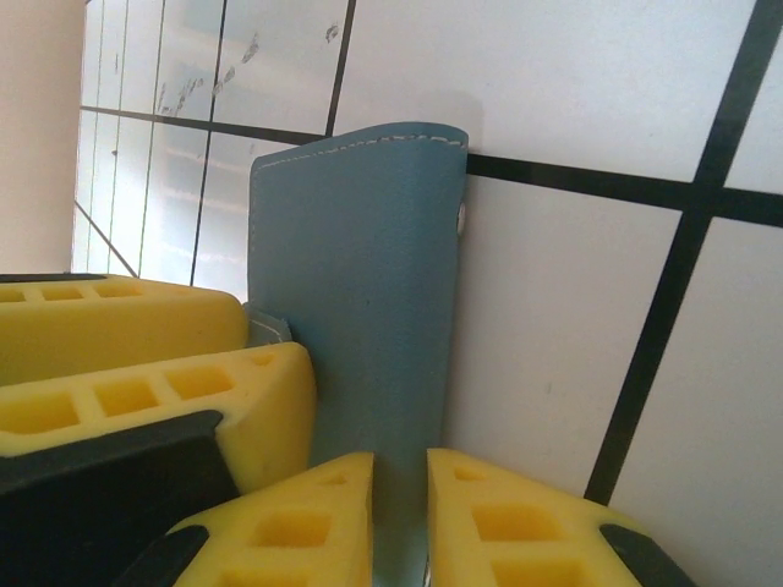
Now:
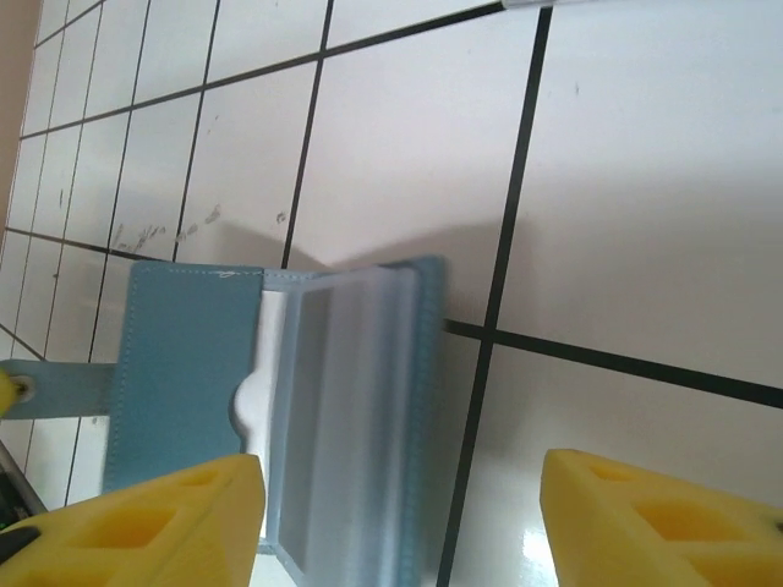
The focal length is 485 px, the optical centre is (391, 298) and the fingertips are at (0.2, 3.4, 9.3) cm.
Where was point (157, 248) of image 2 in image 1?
[196, 106]
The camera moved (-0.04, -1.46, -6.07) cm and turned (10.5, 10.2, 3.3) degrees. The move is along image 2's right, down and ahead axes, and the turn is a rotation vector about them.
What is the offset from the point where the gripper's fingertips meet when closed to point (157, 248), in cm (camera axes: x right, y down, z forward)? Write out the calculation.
Match in image 1: (196, 106)
Lens distortion: small
Corrected for the turn = (196, 106) rotated by (-10.5, -10.2, -3.3) degrees = (92, 204)
Parallax in x = 92 − 157 = -65 px
Pixels from centre = 92 − 391 = -299 px
Depth = (focal length × move right − pixels from centre × move ahead) ÷ parallax = (485 × (-0.04) − (-299) × (-6.07)) ÷ (-65) = (-19.4 − 1814.93) ÷ (-65) = -1834.33 ÷ (-65) = 28.2 cm
Right of the camera = (x − centre x) × depth ÷ focal length = (157 − 391) × 28.2 ÷ 485 = -13.6 cm
Down from the camera = (y − centre y) × depth ÷ focal length = (248 − 298) × 28.2 ÷ 485 = -2.9 cm
From the fingertips = (right, down, depth) − fingertips = (-13.6, -2.9, 28.2) − (0.2, 3.4, 9.3) = (-13.8, -6.3, 18.9) cm
Between the fingers? no
